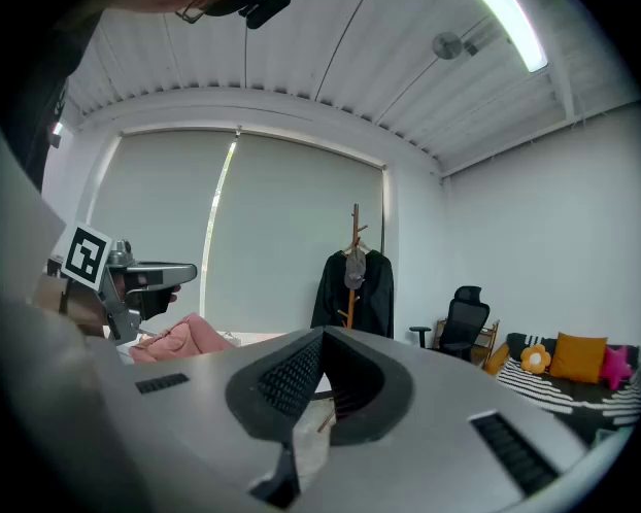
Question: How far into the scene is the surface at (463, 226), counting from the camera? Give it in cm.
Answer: About 168.6 cm.

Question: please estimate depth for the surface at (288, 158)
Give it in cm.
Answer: About 144.3 cm.

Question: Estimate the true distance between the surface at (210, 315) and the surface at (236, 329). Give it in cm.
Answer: About 25.3 cm.

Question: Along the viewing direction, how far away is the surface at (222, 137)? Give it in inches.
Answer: About 48.7 in.

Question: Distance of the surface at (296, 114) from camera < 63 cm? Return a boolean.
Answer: False

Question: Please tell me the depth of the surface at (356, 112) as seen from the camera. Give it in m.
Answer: About 1.333 m.

